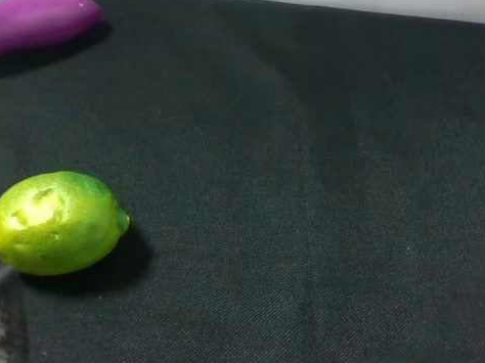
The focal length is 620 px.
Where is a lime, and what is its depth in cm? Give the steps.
Pixel: (55, 222)
Edge pixels: (22, 180), (83, 269)
Size in the image = √((83 − 22)² + (269 − 180)²) = 108 px
Real size ≈ 6.8 cm
Depth = focal length × real size / size in the image = 620 × 6.8 / 108 = 39.0 cm
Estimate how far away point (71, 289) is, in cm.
40.7
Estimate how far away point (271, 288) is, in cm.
42.5
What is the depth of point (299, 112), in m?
0.55
